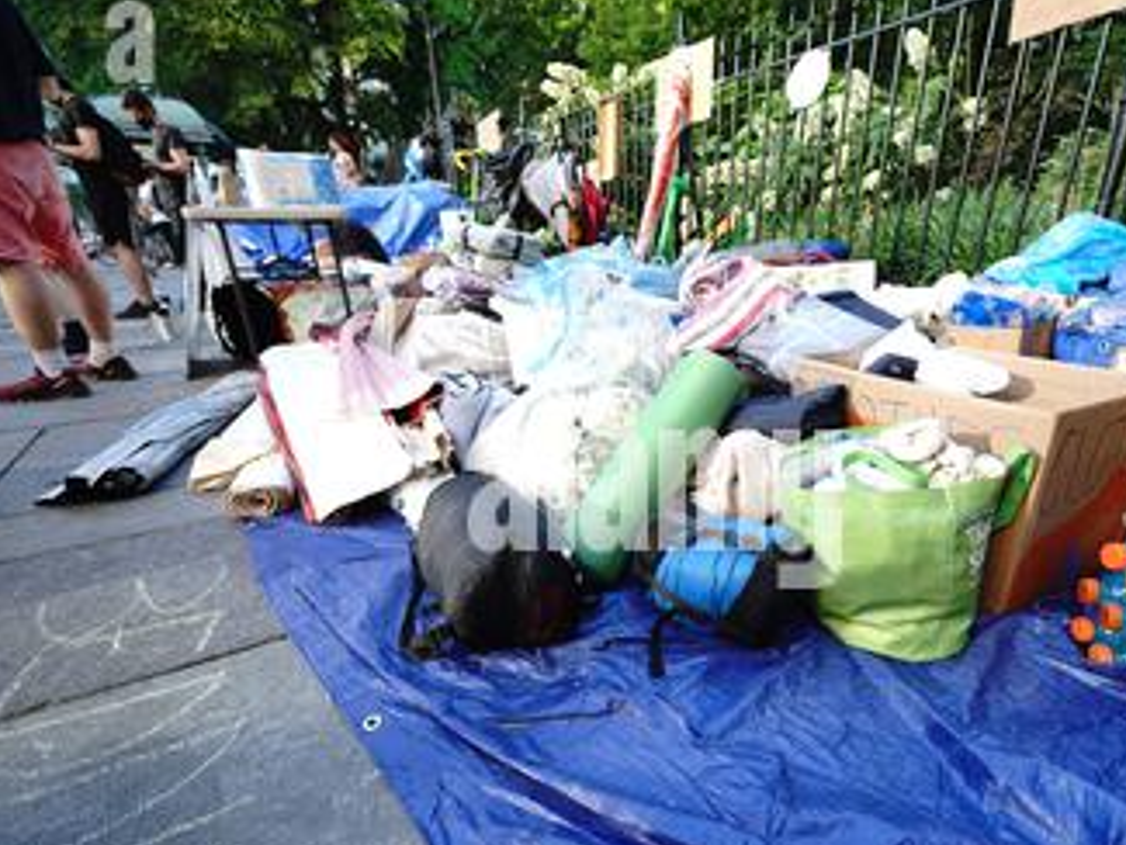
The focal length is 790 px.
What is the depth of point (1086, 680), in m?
0.920
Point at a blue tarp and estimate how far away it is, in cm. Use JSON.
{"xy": [757, 787], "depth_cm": 77.8}
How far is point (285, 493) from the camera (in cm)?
134.4
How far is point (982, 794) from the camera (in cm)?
77.5
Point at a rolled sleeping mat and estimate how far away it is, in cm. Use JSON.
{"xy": [653, 462], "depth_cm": 108.0}
